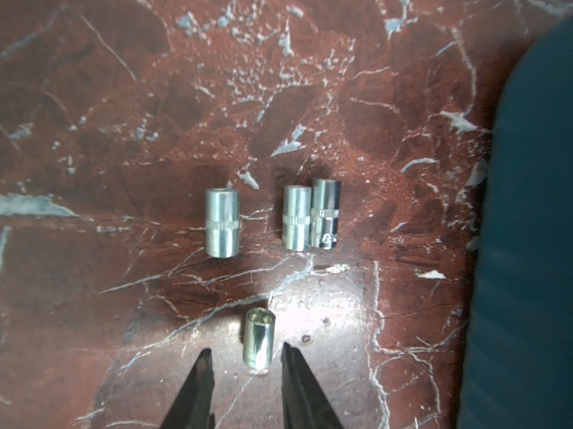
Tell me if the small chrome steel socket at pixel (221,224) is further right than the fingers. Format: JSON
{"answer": false}
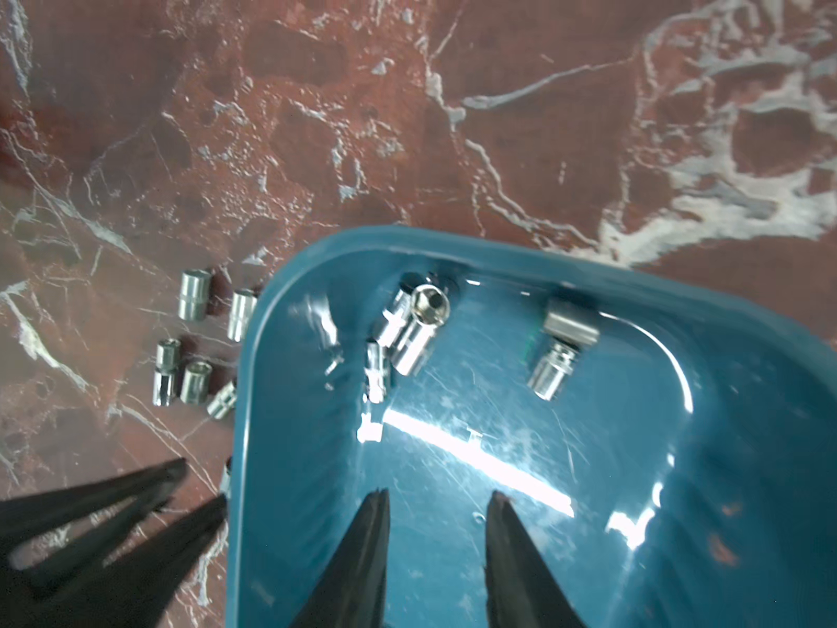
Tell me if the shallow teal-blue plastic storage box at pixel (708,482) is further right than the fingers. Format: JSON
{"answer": true}
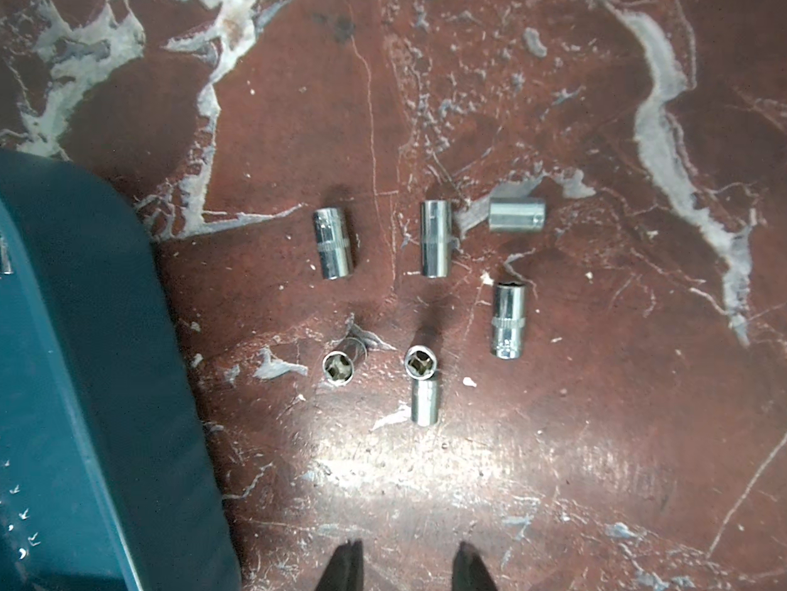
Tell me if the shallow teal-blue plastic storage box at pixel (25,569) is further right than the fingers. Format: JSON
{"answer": false}
